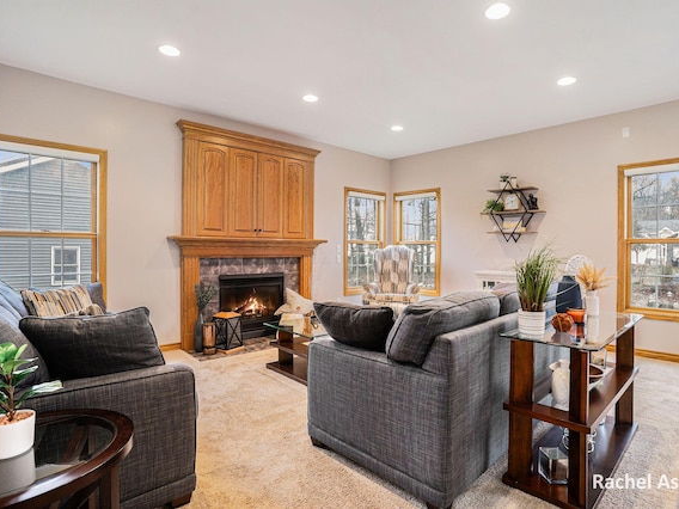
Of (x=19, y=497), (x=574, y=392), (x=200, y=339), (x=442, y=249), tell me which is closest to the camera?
(x=19, y=497)

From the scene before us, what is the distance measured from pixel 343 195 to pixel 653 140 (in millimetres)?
3861

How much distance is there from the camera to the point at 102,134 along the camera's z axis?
4012 mm

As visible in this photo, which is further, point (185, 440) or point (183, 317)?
point (183, 317)

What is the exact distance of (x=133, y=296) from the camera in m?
4.20

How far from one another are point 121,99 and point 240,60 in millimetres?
1628

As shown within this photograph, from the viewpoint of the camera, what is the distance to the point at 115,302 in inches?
162

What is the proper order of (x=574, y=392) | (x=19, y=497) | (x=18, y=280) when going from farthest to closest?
1. (x=18, y=280)
2. (x=574, y=392)
3. (x=19, y=497)

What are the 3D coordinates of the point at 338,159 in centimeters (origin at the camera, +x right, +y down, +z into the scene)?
(0, -146, 606)

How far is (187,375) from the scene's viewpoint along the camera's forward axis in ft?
5.71

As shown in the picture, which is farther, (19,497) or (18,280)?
(18,280)

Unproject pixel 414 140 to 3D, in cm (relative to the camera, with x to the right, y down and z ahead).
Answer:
(107, -163, 561)

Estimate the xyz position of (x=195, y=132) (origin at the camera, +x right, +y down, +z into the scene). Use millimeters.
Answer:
(-1615, -1380, 4518)

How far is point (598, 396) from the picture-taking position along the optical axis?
6.41 ft

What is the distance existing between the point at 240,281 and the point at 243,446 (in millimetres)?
2901

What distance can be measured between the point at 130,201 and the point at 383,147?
355 cm

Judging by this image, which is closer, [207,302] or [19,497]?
[19,497]

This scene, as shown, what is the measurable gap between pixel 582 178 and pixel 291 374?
13.1 ft

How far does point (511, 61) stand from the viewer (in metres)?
3.17

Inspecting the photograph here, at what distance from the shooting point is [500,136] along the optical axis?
531 centimetres

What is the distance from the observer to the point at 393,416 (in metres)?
1.82

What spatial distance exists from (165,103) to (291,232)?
2092mm

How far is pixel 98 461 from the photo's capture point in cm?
109
